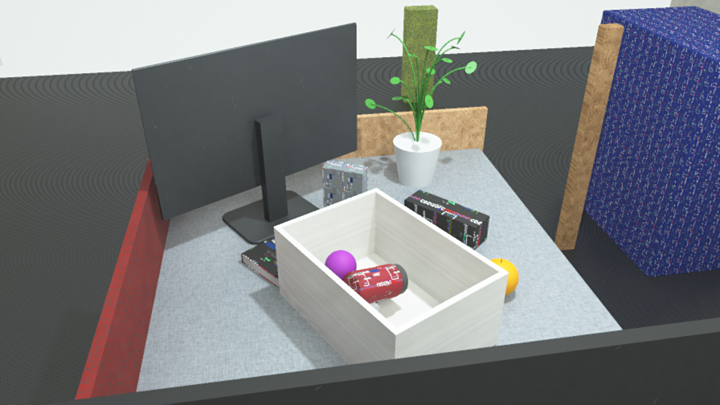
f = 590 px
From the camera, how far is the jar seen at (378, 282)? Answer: 1.13 metres.
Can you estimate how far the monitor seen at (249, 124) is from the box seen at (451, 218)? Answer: 0.52 metres.
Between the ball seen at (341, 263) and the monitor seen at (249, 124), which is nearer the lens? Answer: The ball.
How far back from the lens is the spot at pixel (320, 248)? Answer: 1.27 metres.
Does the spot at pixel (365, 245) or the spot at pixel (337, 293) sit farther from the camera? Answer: The spot at pixel (365, 245).
